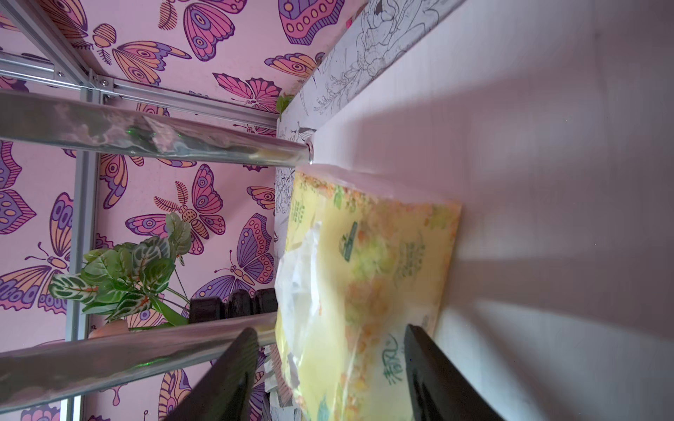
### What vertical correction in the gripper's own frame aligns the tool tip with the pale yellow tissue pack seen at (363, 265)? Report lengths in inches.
up: 1.1

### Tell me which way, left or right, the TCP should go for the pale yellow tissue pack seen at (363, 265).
right

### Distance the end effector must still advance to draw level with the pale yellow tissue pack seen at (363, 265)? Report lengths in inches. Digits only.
0.4

